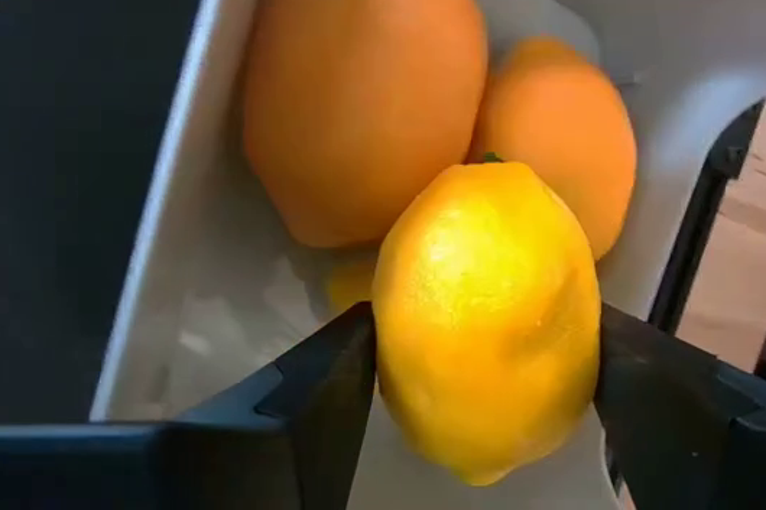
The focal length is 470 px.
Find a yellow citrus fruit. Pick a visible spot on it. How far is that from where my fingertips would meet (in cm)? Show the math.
Where the fingertips would meet: pixel (494, 332), depth ≈ 10.9 cm
Yellow citrus fruit: pixel (484, 292), depth ≈ 8.1 cm
Forward = object depth - fingertip depth = 8.1 - 10.9 = -2.8 cm
Right of the fingertips ≈ -0.4 cm
Down from the fingertips ≈ -1.2 cm
Straight-line distance = sqrt(forward^2 + right^2 + down^2) = sqrt((-2.8)^2 + (-0.4)^2 + (-1.2)^2) = 3.1 cm
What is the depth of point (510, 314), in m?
0.08
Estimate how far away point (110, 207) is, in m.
0.15
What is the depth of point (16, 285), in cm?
14.3
